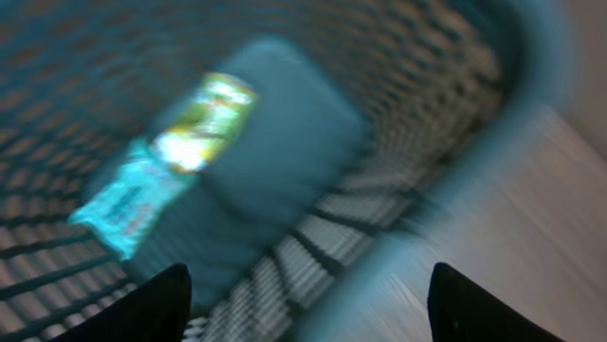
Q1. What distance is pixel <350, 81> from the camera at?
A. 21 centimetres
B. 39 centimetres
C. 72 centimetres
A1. B

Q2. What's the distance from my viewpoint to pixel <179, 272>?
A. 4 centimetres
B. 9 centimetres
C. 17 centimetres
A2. B

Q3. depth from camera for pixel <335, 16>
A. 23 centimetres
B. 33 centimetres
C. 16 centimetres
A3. B

